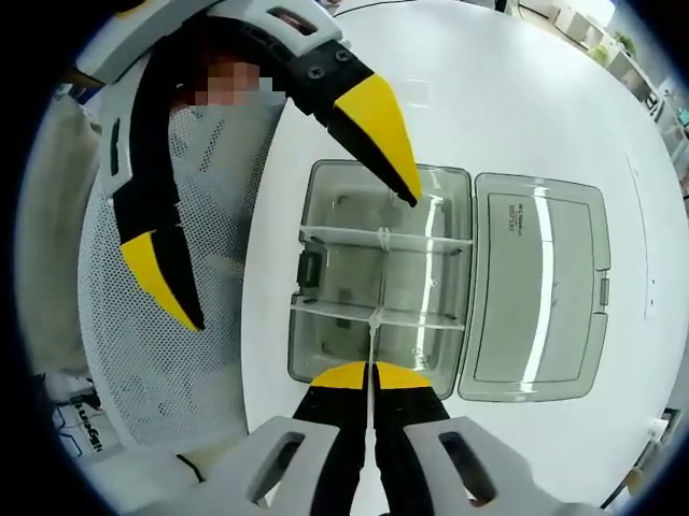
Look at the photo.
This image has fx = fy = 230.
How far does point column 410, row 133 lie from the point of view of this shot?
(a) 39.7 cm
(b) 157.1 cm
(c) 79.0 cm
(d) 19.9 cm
d
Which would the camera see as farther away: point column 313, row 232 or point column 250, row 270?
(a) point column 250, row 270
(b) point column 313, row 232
a
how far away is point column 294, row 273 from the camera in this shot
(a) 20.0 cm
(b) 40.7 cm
a
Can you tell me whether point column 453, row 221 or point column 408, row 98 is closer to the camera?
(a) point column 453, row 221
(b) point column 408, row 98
a
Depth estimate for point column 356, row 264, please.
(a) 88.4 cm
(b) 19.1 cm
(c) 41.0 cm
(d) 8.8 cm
b
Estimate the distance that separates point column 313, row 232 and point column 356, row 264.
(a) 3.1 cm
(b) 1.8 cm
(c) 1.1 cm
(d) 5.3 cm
d
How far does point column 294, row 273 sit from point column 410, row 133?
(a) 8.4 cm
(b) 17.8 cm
b
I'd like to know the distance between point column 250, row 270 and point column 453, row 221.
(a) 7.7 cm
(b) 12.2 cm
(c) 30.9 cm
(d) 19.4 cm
d
